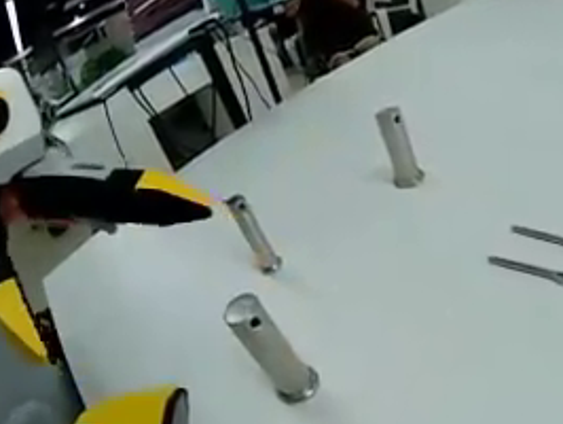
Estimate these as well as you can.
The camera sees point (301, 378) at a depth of 0.223 m.
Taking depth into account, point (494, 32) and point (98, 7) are 5.410 m apart.
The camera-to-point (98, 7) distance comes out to 4.825 m.
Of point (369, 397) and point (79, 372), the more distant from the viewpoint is point (79, 372).
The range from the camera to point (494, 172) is 0.320 m.
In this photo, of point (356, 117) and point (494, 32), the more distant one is point (494, 32).
